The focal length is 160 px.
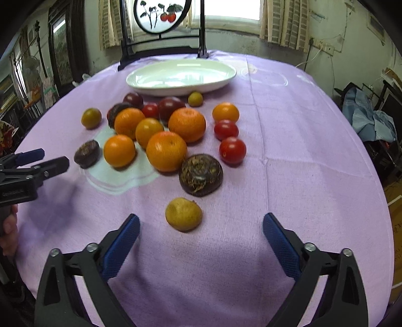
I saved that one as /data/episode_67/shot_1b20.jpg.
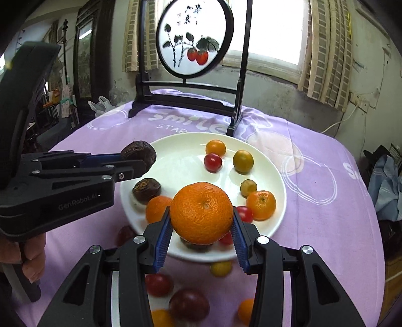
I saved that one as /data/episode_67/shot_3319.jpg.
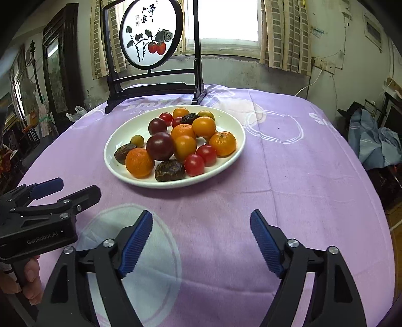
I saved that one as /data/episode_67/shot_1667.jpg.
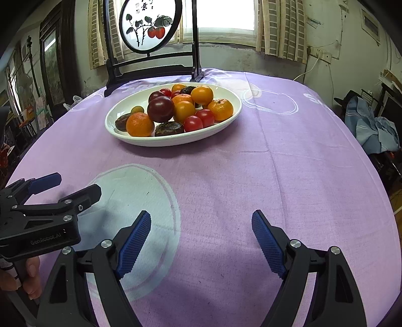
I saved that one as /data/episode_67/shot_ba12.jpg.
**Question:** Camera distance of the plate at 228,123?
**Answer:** 203 mm

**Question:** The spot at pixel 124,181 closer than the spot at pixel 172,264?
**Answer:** No

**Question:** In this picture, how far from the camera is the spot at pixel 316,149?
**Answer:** 206 mm

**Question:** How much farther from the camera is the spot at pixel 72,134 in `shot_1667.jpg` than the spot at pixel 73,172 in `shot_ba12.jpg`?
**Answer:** 166 mm

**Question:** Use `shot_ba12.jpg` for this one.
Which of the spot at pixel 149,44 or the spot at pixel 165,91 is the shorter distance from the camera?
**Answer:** The spot at pixel 165,91

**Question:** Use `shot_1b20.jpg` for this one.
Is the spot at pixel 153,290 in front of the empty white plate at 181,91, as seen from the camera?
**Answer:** Yes

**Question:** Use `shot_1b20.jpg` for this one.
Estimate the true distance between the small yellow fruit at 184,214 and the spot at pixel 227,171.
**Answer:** 72 mm

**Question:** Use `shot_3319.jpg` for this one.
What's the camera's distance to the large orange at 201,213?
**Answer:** 96 mm

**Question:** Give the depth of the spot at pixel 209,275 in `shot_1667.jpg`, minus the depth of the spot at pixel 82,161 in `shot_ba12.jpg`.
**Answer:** -77 mm

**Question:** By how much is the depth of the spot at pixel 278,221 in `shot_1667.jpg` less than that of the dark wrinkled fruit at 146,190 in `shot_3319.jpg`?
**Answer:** 34 mm

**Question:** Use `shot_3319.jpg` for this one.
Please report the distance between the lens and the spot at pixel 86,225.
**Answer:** 181 mm

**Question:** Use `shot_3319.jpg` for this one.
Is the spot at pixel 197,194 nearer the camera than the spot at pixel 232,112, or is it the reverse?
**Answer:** The spot at pixel 197,194

